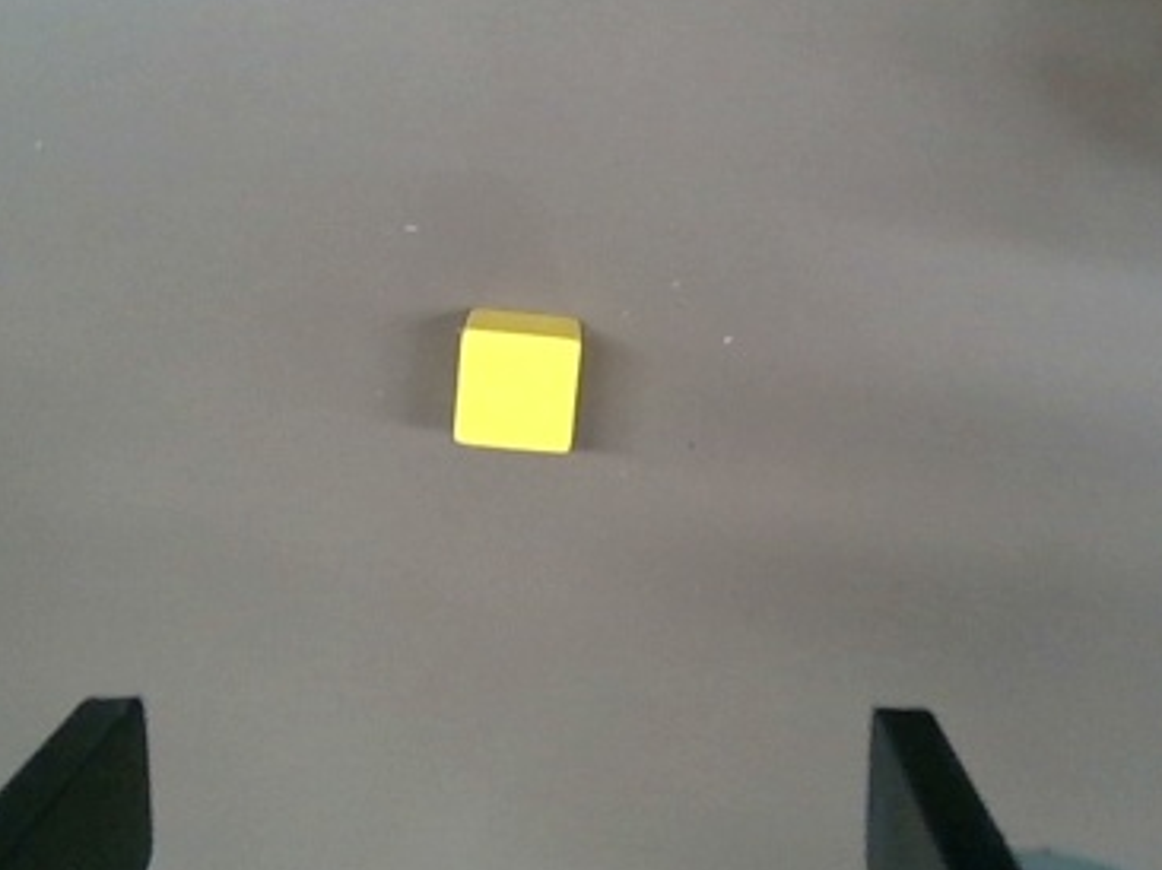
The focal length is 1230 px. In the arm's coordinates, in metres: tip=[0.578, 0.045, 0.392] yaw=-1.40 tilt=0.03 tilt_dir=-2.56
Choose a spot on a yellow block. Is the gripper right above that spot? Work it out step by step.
Yellow block: pixel (519, 357)
Going straight down, the gripper lands at: (557, 293)
Offset right in the image ≈ -0.016 m
Offset up in the image ≈ -0.020 m
Image right, in the arm's axes = (cos(yaw), sin(yaw)) = (cos(-1.40), sin(-1.40)) = (0.170, -0.985)
Image up, in the arm's axes = (-sin(yaw), cos(yaw)) = (0.985, 0.170)
Move = offset right * image right + offset up * image up = -0.016 * (0.170, -0.985) + (-0.020) * (0.985, 0.170) = (-0.022, 0.012) m
Target = tip + move = (0.578, 0.045) + (-0.022, 0.012) = (0.556, 0.057) m
Length of the move = sqrt((-0.022)^2 + 0.012^2) = 0.025 m
Lined up (within 0.02 m)? 0.025 >= 0.02, so no
